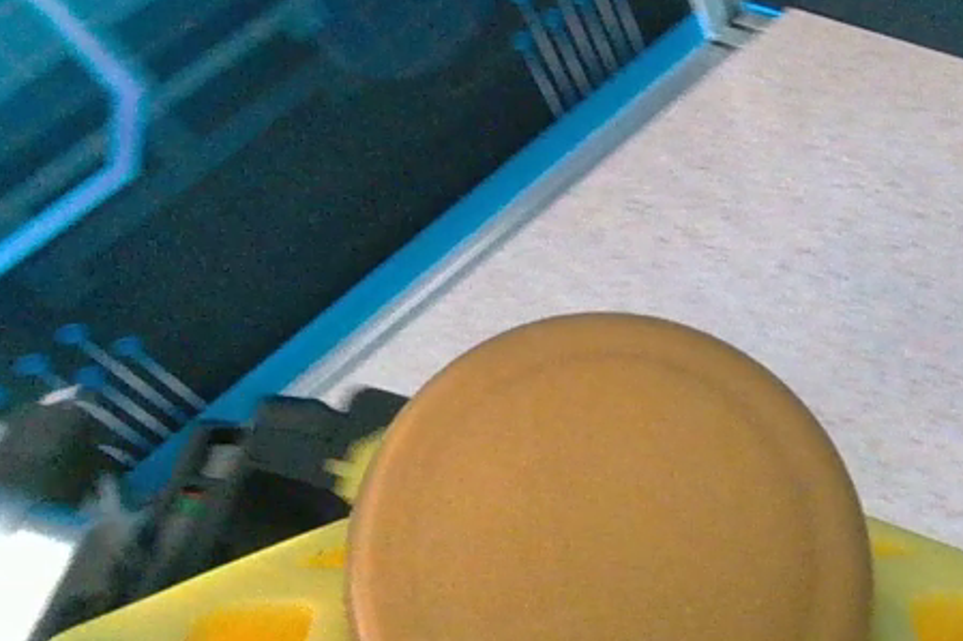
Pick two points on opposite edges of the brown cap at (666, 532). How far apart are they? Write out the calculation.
Physical size ≈ 3.8 cm
Edges: (352, 532), (865, 532)
Apparent size = 865 - 352 = 513 px
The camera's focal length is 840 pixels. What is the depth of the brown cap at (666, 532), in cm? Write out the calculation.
Distance from the camera = focal length · physical size / apparent size = 840 · 3.8 / 513 = 6.2 cm
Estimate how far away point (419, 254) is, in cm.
79.3
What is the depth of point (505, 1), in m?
0.747
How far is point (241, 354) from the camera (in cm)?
74.1
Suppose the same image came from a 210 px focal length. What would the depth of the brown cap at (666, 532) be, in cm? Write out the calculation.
Distance from the camera = focal length · physical size / apparent size = 210 · 3.8 / 513 = 1.6 cm
